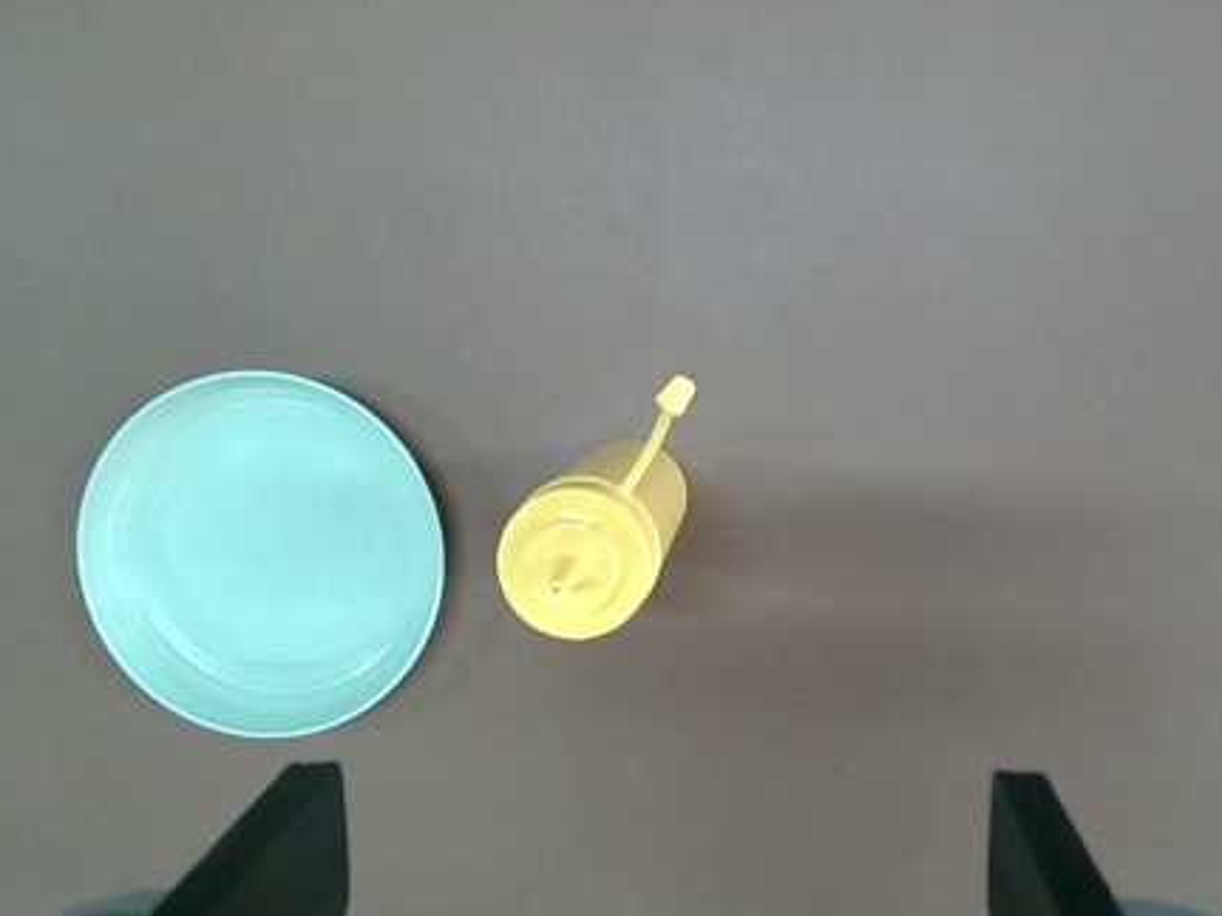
The width across the plate at pixel (262, 551) works out to 19.5 centimeters.
The plate at pixel (262, 551) is at a depth of 59.7 centimeters.
Along the camera's viewing axis, the yellow squeeze bottle is 42.5 centimeters out.
